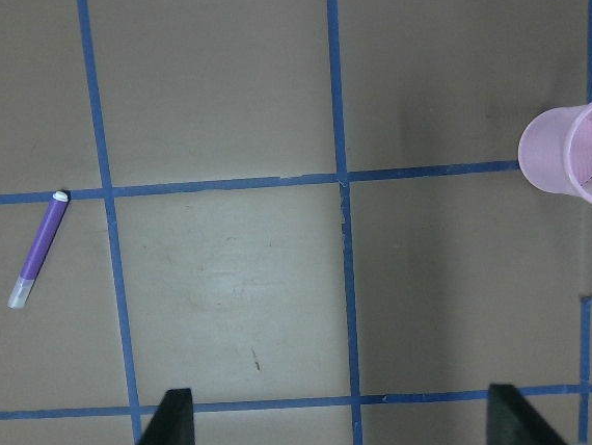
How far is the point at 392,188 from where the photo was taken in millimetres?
481

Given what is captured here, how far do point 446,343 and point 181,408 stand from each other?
1.386 feet

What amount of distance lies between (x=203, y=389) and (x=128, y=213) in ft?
0.669

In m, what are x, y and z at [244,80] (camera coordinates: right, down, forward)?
(-0.050, -0.138, 0.471)

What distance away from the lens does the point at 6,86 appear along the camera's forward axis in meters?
0.481

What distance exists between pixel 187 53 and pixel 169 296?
0.809ft

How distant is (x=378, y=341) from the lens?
19.90 inches

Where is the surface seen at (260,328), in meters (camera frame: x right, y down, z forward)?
(-0.038, 0.111, 0.509)

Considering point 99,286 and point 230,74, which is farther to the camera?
point 99,286

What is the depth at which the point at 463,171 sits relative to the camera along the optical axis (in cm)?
47.6

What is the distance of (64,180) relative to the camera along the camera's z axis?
19.40 inches

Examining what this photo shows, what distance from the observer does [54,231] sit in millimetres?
494

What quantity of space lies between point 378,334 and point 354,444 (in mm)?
128

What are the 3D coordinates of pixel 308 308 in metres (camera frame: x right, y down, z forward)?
(0.014, 0.090, 0.503)

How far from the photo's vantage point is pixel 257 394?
52.0cm

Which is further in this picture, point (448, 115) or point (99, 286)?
point (99, 286)

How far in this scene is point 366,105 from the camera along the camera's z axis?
0.470 metres

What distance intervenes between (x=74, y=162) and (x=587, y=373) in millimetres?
574

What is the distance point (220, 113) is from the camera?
1.563ft

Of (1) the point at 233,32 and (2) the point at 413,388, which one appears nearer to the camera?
(1) the point at 233,32

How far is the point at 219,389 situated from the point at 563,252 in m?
0.385
